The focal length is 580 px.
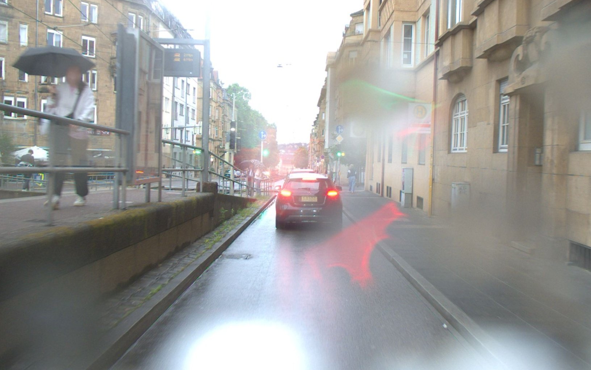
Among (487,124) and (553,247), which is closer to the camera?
(553,247)

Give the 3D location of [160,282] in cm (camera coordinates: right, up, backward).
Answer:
(-166, -114, -731)

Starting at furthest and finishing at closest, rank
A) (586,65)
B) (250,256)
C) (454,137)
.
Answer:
(454,137) → (250,256) → (586,65)

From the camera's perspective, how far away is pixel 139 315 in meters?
5.73

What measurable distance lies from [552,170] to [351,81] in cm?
5519

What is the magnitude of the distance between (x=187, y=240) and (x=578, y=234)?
643 centimetres

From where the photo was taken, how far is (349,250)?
11473 mm

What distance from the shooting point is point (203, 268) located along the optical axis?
8.52m

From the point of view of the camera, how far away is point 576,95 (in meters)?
9.33

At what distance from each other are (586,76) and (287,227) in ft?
26.1

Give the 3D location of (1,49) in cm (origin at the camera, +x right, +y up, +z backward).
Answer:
(-2773, 1221, -5615)

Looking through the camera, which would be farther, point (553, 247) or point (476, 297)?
point (553, 247)

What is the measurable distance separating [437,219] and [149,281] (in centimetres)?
1167

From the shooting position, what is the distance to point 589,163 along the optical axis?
8.80 meters

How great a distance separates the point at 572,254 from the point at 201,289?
5976 millimetres

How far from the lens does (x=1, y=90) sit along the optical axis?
56.4 meters

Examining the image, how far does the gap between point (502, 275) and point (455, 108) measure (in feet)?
32.9

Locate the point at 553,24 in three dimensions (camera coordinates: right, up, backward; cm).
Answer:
(458, 271, -1013)

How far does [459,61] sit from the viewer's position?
15.4m

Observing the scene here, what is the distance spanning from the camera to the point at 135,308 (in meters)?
5.89

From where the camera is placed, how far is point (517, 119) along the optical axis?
1129 cm

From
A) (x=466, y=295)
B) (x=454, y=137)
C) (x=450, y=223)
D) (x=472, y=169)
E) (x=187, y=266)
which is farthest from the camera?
(x=454, y=137)

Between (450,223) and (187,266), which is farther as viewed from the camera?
(450,223)
